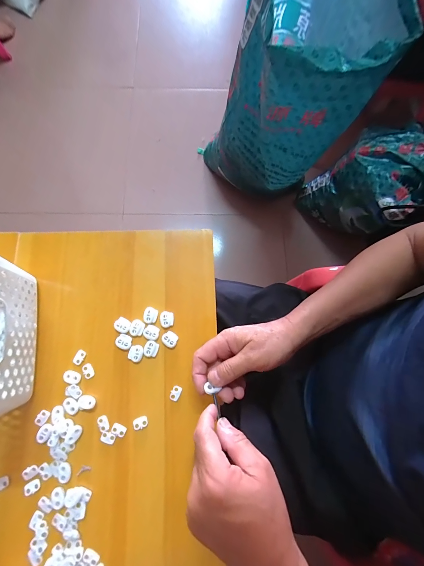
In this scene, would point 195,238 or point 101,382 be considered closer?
point 101,382

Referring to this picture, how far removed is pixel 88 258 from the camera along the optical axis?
388 millimetres

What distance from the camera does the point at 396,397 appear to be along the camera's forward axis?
26.8 centimetres

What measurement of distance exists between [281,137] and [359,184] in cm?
29.0

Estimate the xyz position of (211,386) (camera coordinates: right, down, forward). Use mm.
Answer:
(0, 123, 308)

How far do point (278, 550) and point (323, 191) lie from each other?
3.050ft

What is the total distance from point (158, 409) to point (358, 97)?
25.79 inches

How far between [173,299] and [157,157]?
2.767ft

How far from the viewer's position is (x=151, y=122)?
3.532 feet

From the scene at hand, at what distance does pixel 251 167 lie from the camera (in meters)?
0.79

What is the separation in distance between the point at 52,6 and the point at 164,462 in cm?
199.2

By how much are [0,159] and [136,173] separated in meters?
0.65

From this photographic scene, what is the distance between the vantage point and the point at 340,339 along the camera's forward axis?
14.87 inches

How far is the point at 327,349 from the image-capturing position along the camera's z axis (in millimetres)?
385

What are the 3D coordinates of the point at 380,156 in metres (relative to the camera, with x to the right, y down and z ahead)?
(0.473, -0.354, 0.723)

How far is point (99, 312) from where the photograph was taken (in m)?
0.37

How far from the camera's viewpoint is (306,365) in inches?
15.46

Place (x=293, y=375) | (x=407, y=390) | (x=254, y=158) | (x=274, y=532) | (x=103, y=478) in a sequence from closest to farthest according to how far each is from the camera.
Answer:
(x=274, y=532) < (x=407, y=390) < (x=103, y=478) < (x=293, y=375) < (x=254, y=158)

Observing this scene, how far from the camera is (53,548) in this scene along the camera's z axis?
0.31 metres

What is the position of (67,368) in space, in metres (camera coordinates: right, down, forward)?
(-0.198, 0.117, 0.352)

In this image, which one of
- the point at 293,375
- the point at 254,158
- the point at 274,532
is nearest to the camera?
the point at 274,532

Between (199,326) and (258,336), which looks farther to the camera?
(199,326)
